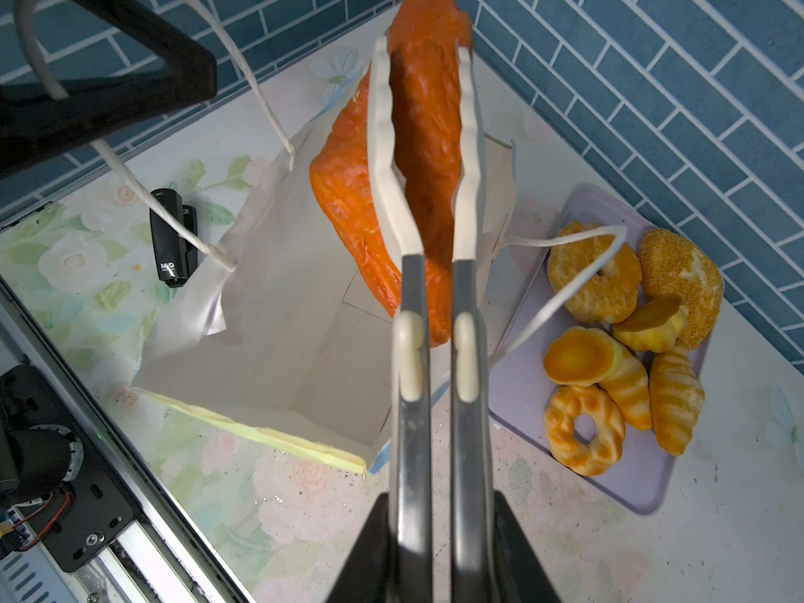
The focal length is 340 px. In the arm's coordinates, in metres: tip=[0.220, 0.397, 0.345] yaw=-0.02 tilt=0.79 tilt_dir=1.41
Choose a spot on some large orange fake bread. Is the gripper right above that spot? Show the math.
Large orange fake bread: pixel (430, 131)
Going straight down, the gripper lands at: (432, 510)
Offset right in the picture ≈ 0.000 m
Offset up in the picture ≈ 0.123 m
Picture right, in the arm's axes = (cos(yaw), sin(yaw)) = (cos(-0.02), sin(-0.02)) = (1.000, -0.020)
Picture up, in the arm's axes = (-sin(yaw), cos(yaw)) = (0.020, 1.000)
Move = offset right · picture right + offset up · picture up = 0.000 · (1.000, -0.020) + 0.123 · (0.020, 1.000) = (0.002, 0.123) m
New position = tip + move = (0.220, 0.397) + (0.002, 0.123) = (0.222, 0.520) m
Distance to move = √(0.002² + 0.123²) = 0.123 m
Lined up (within 0.02 m)? 0.123 ≥ 0.02, so no
